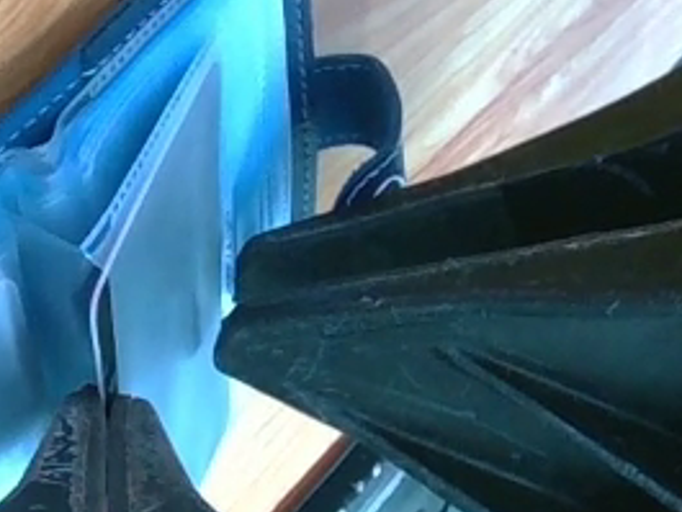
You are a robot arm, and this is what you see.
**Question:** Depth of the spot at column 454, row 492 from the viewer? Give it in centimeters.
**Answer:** roughly 18.6 cm

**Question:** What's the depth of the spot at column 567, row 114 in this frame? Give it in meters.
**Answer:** roughly 0.398 m

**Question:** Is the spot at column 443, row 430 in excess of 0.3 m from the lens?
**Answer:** no

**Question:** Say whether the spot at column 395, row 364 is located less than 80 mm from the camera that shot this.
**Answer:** no

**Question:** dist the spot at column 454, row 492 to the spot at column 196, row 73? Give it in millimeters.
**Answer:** roughly 79 mm

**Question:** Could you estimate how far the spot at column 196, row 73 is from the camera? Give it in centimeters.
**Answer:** roughly 16.4 cm

